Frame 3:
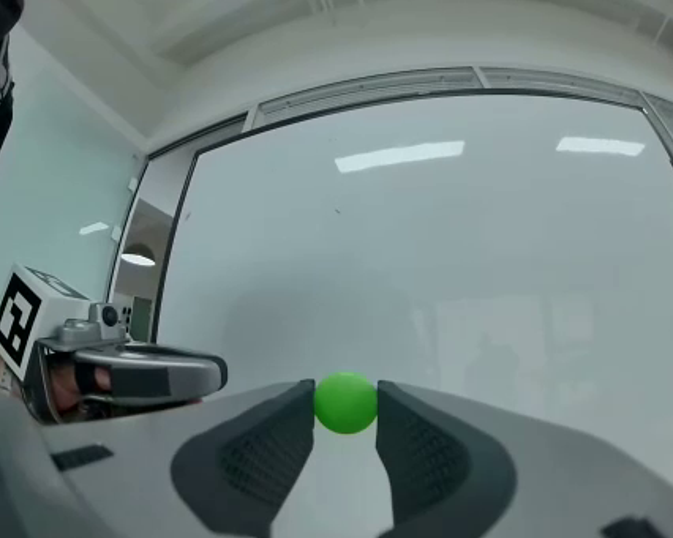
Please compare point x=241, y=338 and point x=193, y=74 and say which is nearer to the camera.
point x=241, y=338
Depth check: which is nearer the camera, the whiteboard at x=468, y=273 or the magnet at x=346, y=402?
magnet
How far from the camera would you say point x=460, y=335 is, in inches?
11.8
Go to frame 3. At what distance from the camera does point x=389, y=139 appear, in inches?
16.2
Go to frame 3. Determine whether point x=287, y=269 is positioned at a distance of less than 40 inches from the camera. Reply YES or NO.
YES
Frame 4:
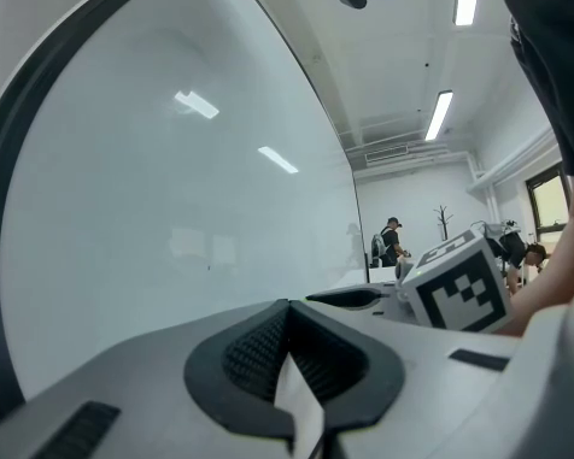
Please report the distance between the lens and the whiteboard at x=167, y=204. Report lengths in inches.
3.9
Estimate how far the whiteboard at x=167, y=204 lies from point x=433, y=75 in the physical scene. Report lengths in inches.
144.4
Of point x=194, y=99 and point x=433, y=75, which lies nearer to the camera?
point x=194, y=99
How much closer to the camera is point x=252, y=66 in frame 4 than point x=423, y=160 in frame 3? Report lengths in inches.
7.4
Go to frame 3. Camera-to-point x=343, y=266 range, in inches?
14.7
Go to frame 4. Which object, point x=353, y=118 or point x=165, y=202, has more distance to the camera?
point x=353, y=118
